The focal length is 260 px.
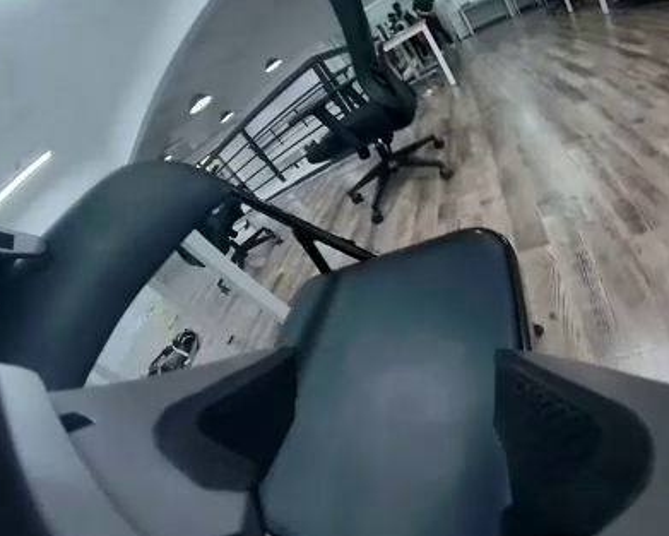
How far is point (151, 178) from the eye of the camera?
1.216 ft

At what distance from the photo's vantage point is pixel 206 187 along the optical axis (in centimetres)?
40.1

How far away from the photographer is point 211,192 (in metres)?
0.405

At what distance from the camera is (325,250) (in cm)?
145.6

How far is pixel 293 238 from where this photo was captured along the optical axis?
1948 mm

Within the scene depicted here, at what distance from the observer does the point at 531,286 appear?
54.8cm

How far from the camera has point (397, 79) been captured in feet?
3.121
